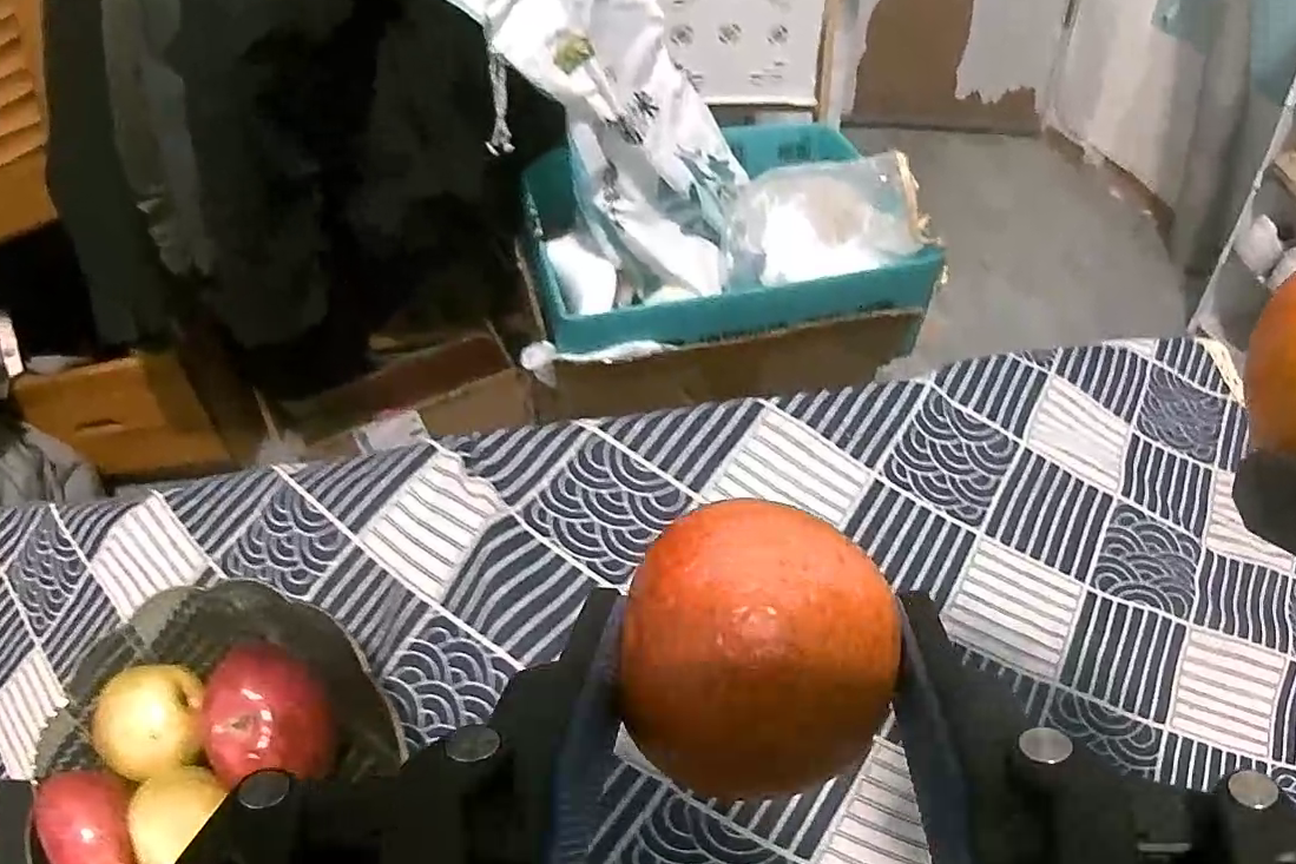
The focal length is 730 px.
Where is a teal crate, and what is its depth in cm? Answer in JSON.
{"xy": [761, 147], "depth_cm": 75.7}
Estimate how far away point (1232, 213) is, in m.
1.247
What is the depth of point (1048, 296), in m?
1.247
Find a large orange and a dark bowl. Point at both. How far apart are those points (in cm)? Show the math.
Large orange: pixel (761, 632), depth ≈ 9.0 cm
Dark bowl: pixel (191, 626), depth ≈ 29.5 cm
Difference across the image ≈ 31.9 cm
Depth difference = 29.5 − 9.0 = 20.5 cm
Distance = √(difference across the image² + depth difference²) = √(31.9² + 20.5²) = 37.9 cm
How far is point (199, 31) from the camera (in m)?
0.354
